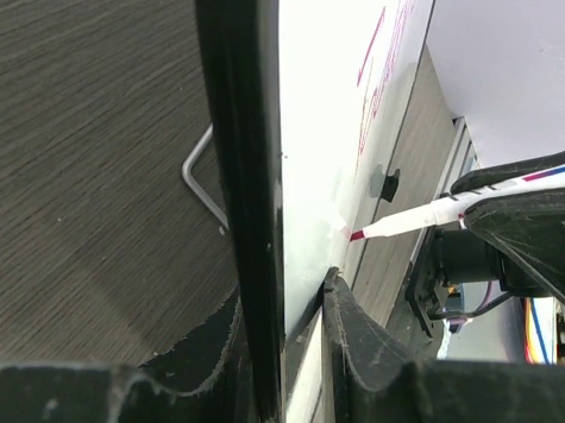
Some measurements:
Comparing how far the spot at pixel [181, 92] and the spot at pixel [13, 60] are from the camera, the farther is the spot at pixel [181, 92].
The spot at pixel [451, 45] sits 68.6 cm from the camera.
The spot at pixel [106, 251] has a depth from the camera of 21.5 cm.
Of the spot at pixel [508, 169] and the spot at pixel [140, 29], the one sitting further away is the spot at pixel [140, 29].
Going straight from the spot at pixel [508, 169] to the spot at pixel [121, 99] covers 18.2 cm.
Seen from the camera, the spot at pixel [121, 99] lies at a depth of 23.5 cm.
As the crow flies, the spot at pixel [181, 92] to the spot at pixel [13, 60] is 9.0 cm.
